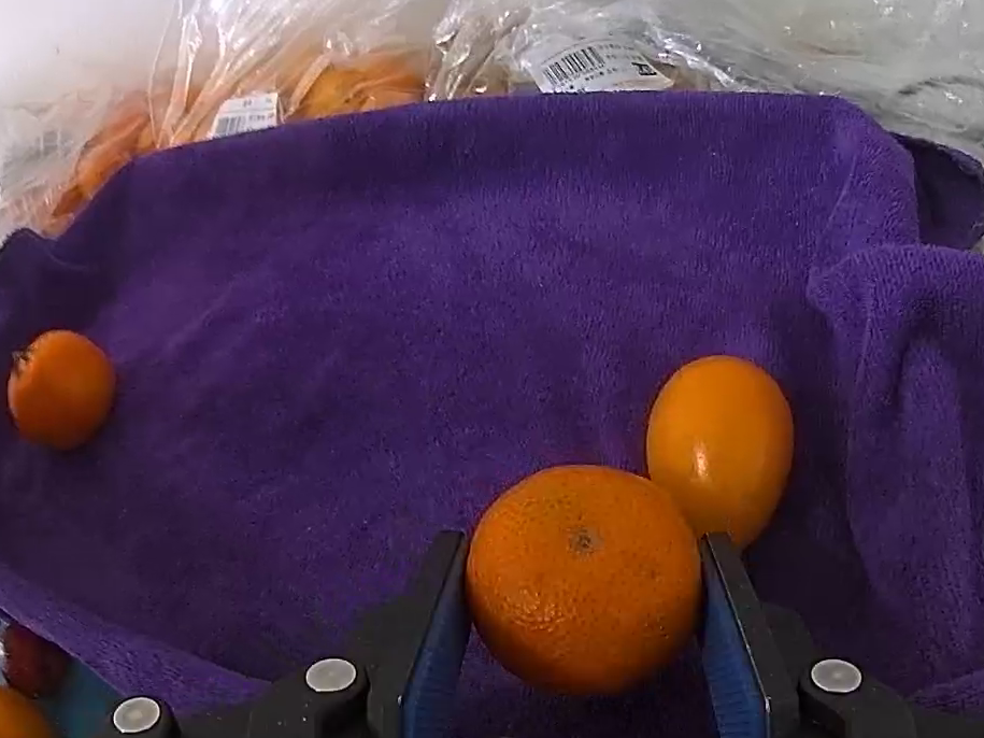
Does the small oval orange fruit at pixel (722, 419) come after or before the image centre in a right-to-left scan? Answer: before
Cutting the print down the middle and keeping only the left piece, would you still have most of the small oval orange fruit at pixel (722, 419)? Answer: no
